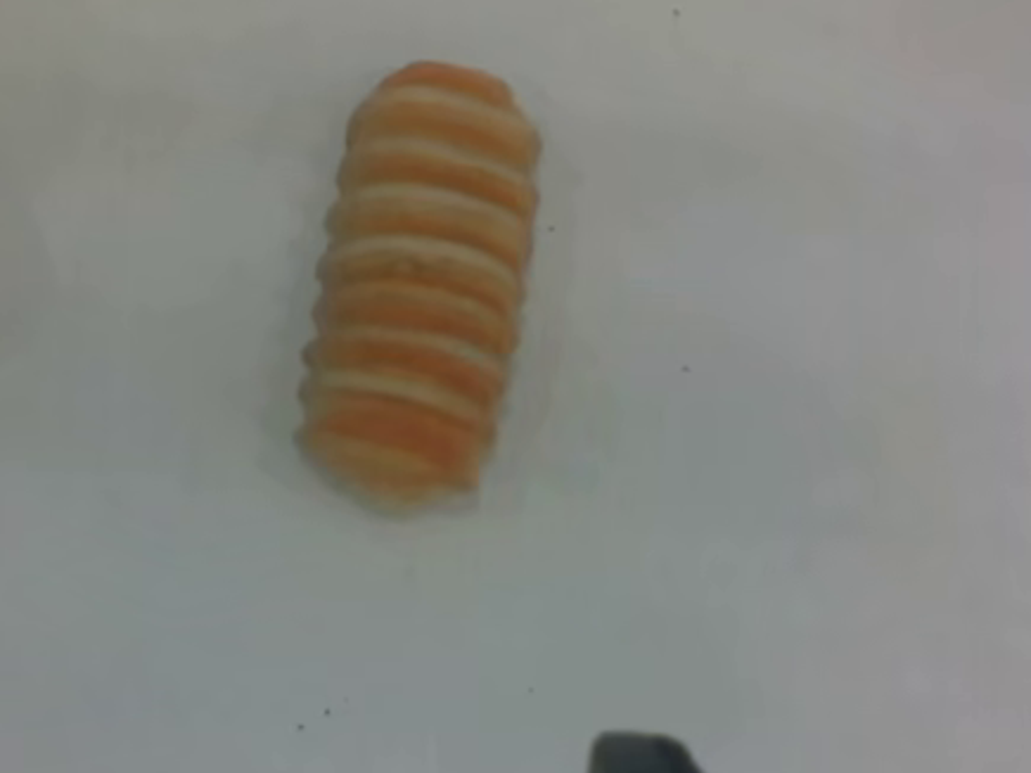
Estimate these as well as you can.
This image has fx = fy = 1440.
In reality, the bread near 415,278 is 6 centimetres wide.
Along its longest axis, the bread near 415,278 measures 14 centimetres.
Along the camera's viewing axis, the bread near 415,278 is 42 centimetres out.
